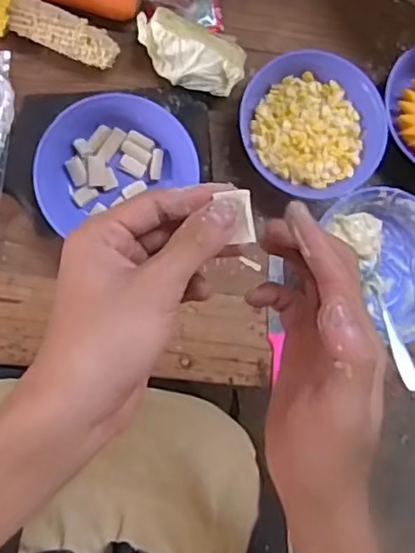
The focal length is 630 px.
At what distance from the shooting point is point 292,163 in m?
0.638

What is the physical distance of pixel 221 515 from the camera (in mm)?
445

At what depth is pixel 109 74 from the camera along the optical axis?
2.052ft

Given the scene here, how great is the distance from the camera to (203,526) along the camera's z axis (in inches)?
16.80

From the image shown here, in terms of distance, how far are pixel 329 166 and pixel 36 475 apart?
45.1 cm

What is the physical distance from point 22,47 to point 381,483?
1.420 m

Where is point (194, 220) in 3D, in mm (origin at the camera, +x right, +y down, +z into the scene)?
(-6, -27, 295)

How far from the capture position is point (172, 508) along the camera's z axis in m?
0.426

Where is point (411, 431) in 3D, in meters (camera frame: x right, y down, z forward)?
(0.502, 0.367, 1.674)

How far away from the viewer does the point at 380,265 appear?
2.265ft

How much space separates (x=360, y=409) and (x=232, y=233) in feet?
0.317

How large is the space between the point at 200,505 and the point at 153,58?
40.5cm

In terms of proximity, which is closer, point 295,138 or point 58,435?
point 58,435

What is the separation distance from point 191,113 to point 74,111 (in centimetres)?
12.3

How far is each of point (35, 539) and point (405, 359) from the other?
1.254 ft

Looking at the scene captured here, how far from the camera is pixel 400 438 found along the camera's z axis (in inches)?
65.96

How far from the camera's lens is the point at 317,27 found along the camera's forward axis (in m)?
0.684

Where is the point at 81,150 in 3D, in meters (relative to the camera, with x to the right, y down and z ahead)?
(-0.123, -0.123, 0.593)

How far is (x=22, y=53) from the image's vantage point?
0.614m
